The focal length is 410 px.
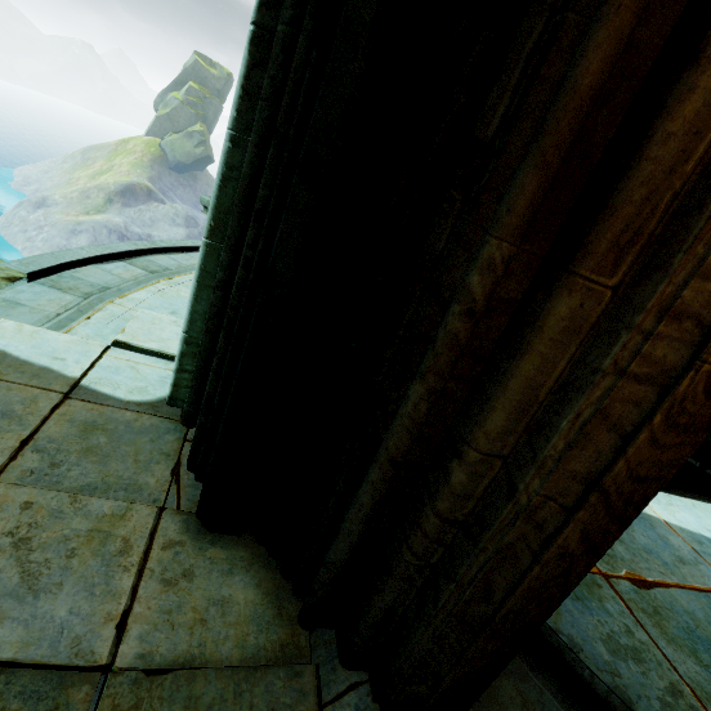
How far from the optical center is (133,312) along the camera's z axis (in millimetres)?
4043

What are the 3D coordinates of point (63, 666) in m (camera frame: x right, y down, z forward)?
(-1.05, 1.11, 1.42)

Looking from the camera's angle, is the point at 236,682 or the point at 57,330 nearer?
the point at 236,682

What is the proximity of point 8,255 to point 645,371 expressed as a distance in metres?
51.9

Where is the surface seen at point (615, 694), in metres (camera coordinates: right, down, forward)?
(1.37, 1.80, 2.23)

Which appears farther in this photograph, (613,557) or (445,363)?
(613,557)

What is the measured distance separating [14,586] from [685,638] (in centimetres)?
406

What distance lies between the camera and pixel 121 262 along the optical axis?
5120mm

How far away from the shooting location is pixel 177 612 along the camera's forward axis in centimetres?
173

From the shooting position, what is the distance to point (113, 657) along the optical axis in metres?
1.52

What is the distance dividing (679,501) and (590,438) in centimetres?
525

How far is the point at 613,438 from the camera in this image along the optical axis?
3.87ft

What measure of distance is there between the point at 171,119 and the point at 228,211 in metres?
74.5

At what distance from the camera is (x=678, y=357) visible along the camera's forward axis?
1.08 meters

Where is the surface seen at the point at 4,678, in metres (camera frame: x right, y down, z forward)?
(-1.20, 1.10, 1.34)

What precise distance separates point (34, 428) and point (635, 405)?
286 centimetres

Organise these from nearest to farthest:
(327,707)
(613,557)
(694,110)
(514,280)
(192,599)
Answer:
(694,110), (514,280), (327,707), (192,599), (613,557)

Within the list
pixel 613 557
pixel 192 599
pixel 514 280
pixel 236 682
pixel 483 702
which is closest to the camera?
pixel 514 280

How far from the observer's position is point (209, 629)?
1.72m

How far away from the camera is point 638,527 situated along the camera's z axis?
4144 mm

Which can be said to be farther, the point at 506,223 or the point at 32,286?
the point at 32,286

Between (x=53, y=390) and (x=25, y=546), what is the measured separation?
3.97 ft

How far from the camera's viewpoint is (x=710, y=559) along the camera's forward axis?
412 centimetres
